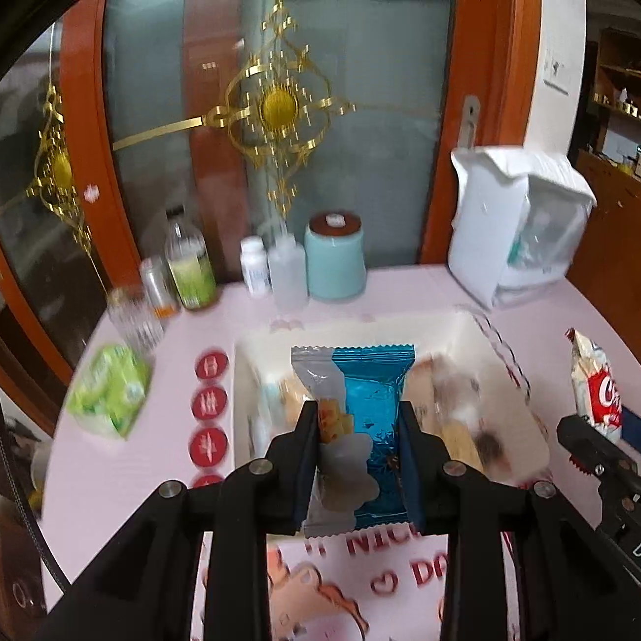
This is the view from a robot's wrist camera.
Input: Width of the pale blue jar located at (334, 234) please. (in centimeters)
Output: 9.3 centimeters.
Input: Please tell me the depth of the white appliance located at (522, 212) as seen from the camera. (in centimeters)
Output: 39.0 centimeters.
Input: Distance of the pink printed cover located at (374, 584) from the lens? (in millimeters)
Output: 233 millimeters.
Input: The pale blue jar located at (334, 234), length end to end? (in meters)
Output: 0.152 meters.
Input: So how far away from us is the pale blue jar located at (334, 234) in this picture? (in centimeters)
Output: 45.6 centimeters.
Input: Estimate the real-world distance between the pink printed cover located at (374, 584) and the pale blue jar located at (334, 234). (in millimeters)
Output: 470 millimeters.
